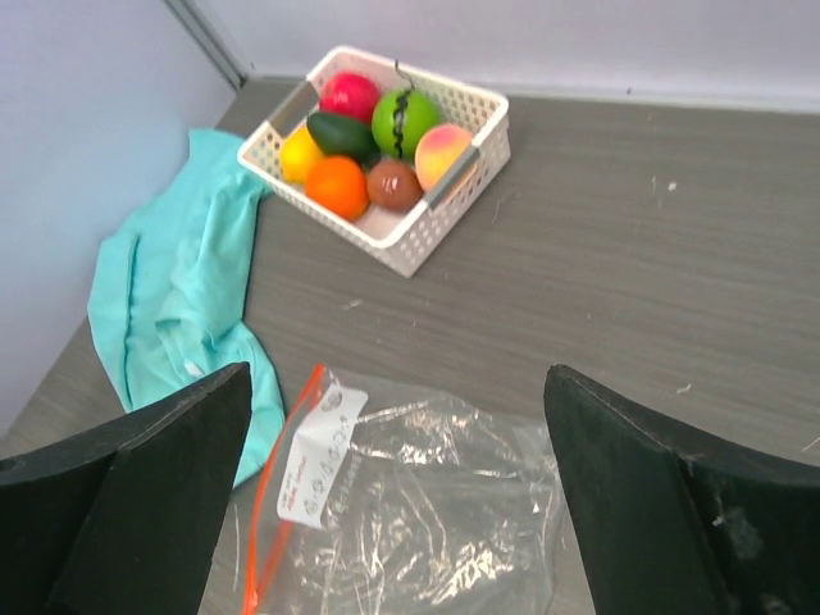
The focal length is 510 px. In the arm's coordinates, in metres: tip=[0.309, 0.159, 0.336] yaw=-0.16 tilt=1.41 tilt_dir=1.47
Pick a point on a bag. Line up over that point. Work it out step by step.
Bag: pixel (408, 500)
Where the gripper would land: (534, 520)
Offset right in the image ≈ -0.111 m
Offset up in the image ≈ 0.024 m
Image right, in the arm's axes = (cos(yaw), sin(yaw)) = (cos(-0.16), sin(-0.16)) = (0.987, -0.159)
Image up, in the arm's axes = (-sin(yaw), cos(yaw)) = (0.159, 0.987)
Move = offset right × image right + offset up × image up = -0.111 × (0.987, -0.159) + 0.024 × (0.159, 0.987) = (-0.106, 0.041) m
New position = tip + move = (0.309, 0.159) + (-0.106, 0.041) = (0.203, 0.200) m
Length of the move = √((-0.106)² + 0.041²) = 0.114 m
Lined up already (within 0.02 m)? 0.114 ≥ 0.02, so no
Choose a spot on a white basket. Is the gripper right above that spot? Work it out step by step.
White basket: pixel (400, 240)
Where the gripper would land: (534, 520)
Offset right in the image ≈ -0.086 m
Offset up in the image ≈ 0.253 m
Image right, in the arm's axes = (cos(yaw), sin(yaw)) = (cos(-0.16), sin(-0.16)) = (0.987, -0.159)
Image up, in the arm's axes = (-sin(yaw), cos(yaw)) = (0.159, 0.987)
Move = offset right × image right + offset up × image up = -0.086 × (0.987, -0.159) + 0.253 × (0.159, 0.987) = (-0.045, 0.263) m
New position = tip + move = (0.309, 0.159) + (-0.045, 0.263) = (0.264, 0.422) m
Length of the move = √((-0.045)² + 0.263²) = 0.267 m
Lined up (within 0.02 m)? 0.267 ≥ 0.02, so no
